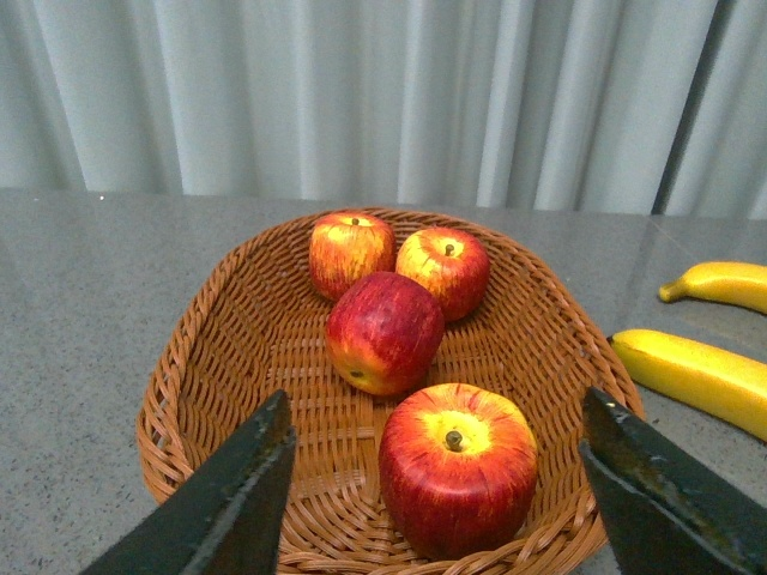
the curved yellow banana located at [720, 382] side-to-side offset from the fingertips ... right 20.5 cm
the curved yellow banana located at [720, 382] forward offset from the gripper tips along the gripper's axis ... 15.4 cm
fingertip distance (the brown wicker basket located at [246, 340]) ... 23.9 cm
